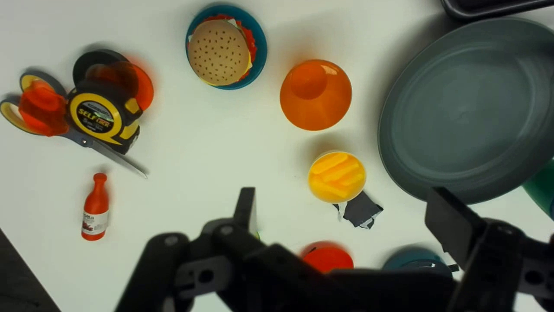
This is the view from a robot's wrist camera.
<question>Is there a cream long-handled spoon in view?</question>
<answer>No.</answer>
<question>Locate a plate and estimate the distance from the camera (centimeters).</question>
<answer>(x=468, y=117), 43.7 cm</answer>
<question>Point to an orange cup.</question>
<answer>(x=318, y=101)</answer>
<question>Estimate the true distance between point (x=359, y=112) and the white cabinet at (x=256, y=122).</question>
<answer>Not found.</answer>
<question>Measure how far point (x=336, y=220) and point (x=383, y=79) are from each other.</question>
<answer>~23.3 cm.</answer>
